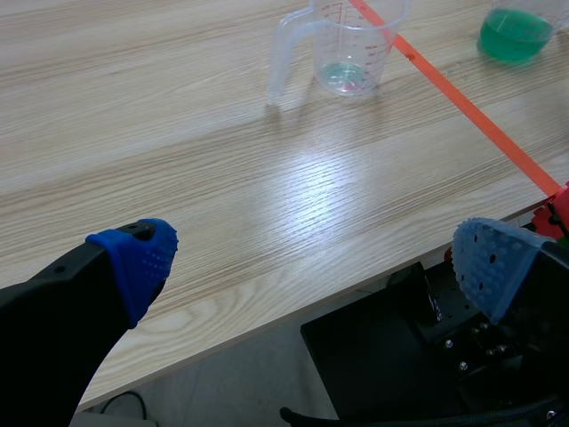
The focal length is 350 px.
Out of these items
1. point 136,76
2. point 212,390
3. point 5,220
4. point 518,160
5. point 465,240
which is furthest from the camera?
point 212,390

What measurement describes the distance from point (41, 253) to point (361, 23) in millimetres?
382

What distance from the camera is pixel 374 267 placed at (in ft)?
0.921

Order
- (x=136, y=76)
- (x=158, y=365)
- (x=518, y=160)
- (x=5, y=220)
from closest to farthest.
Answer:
(x=158, y=365) < (x=5, y=220) < (x=518, y=160) < (x=136, y=76)

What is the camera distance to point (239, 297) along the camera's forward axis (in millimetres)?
266

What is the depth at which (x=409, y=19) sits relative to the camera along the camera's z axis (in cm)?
47.1

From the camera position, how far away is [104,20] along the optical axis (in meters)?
0.457

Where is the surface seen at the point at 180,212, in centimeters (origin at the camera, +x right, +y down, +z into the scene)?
(-9.3, -0.7, 30.4)

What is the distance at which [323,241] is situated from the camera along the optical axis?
29.2 cm

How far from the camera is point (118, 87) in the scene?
38.9 centimetres

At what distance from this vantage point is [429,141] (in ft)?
1.155

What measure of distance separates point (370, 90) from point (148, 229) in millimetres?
353

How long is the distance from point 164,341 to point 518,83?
45.9cm

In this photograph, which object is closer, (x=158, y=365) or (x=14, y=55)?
(x=158, y=365)

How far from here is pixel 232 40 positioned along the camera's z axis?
0.438m

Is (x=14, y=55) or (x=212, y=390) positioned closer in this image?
(x=14, y=55)

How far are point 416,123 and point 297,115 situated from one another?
0.126 metres

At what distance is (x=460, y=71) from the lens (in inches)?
16.20

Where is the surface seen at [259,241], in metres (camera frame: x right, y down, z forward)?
(-0.023, 0.018, 0.291)

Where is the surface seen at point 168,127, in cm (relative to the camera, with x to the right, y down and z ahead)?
(-12.2, -9.5, 35.7)

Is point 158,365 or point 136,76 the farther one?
point 136,76

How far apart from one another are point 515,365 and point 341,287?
12.48 inches

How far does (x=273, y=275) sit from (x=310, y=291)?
0.032 metres
